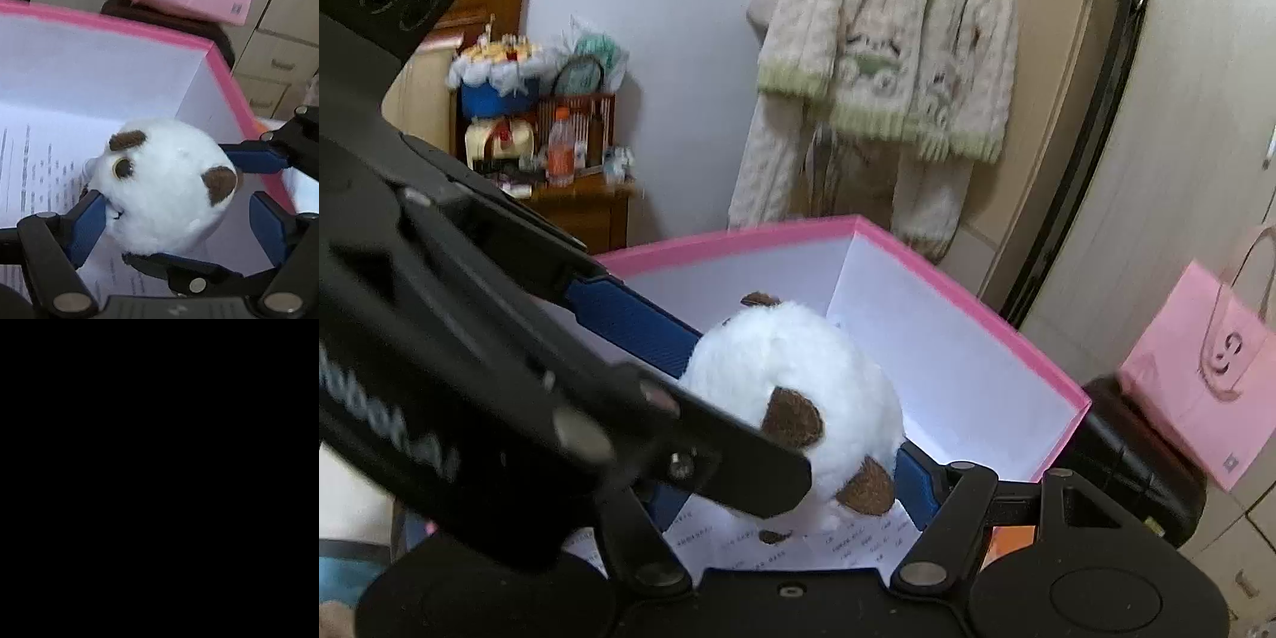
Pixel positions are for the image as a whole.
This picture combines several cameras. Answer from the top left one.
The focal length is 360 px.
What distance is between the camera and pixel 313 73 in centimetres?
125.9

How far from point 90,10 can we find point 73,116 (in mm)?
709

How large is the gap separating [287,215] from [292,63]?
122.4 centimetres

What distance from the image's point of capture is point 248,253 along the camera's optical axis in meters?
0.231

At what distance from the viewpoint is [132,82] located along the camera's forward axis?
0.320 metres

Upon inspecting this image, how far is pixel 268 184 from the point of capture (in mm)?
221

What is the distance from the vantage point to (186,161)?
0.147 m

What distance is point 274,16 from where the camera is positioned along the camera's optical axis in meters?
1.041

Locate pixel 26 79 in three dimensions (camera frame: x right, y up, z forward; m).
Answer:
(-0.118, 0.068, 0.298)

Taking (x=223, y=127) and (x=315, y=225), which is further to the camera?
(x=223, y=127)

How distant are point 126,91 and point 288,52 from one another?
3.306 feet

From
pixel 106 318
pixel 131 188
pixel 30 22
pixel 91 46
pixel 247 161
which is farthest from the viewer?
pixel 91 46

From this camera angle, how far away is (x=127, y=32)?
281mm

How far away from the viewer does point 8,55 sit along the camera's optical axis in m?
0.276

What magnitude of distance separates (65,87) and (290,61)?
1.079 meters

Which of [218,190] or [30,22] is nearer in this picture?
[218,190]

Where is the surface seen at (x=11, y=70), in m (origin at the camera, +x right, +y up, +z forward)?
(-0.130, 0.074, 0.288)
